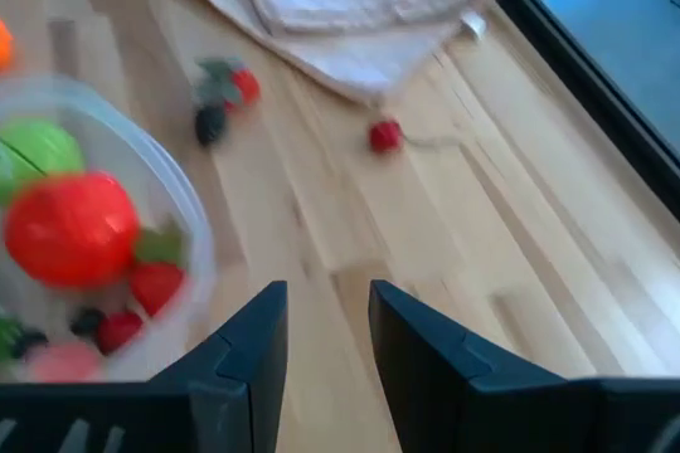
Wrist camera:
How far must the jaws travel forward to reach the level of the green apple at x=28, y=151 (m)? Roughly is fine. Around 0.10 m.
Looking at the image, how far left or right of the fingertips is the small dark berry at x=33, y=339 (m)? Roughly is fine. 0.13 m to the left.
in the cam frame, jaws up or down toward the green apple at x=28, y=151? Up.
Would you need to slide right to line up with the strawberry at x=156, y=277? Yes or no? No.
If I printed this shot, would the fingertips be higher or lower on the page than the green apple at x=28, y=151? Lower.
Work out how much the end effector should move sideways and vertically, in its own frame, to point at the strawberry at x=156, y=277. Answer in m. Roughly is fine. 0.07 m to the left / 0.03 m down.
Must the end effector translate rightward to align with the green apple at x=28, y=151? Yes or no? No.
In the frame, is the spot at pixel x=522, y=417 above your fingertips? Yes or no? No.
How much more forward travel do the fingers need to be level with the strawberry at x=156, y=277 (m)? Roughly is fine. Around 0.07 m.
